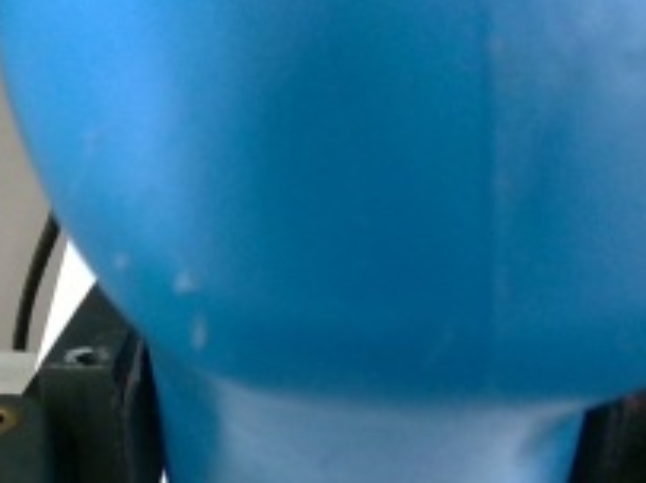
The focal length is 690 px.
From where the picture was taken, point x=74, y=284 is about 12 inches away.
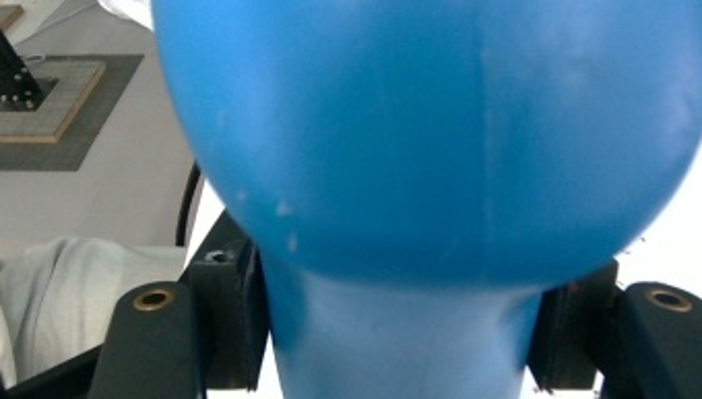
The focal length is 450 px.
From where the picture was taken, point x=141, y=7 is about 67 inches away.
